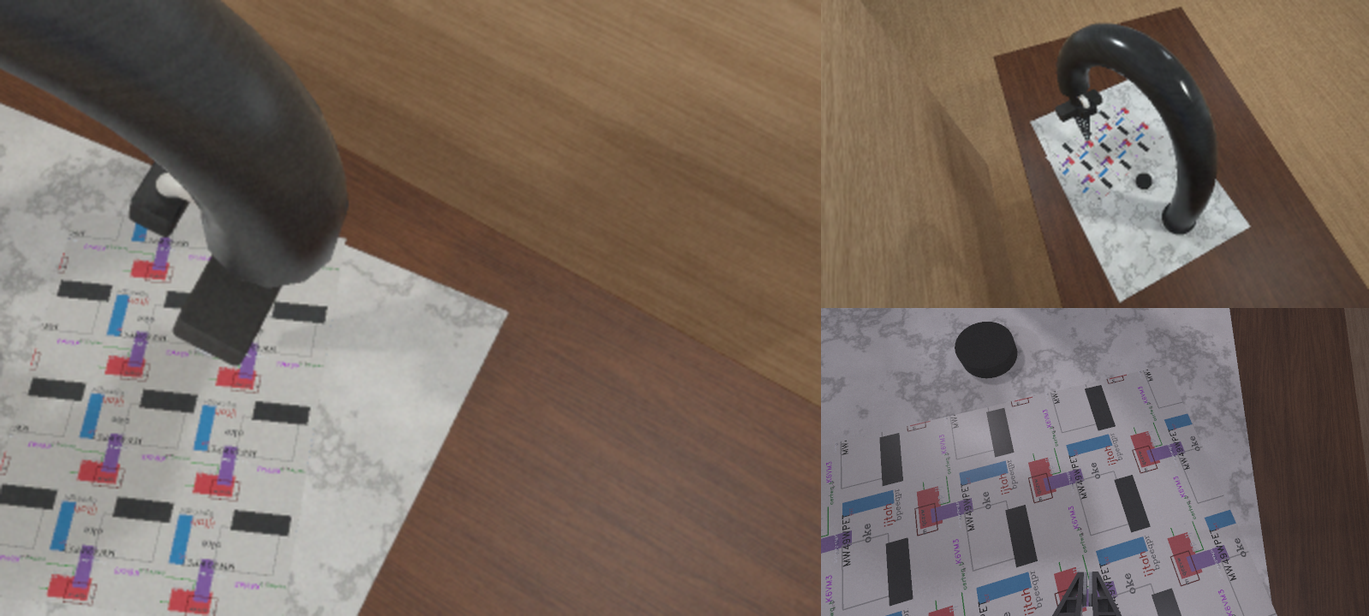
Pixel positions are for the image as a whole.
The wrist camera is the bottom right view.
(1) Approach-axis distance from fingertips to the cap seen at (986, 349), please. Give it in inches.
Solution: 3.5
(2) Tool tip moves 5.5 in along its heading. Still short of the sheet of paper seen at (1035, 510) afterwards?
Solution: no
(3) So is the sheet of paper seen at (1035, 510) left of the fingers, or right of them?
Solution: left
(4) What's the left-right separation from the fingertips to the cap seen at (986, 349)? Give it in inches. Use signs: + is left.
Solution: 3.3
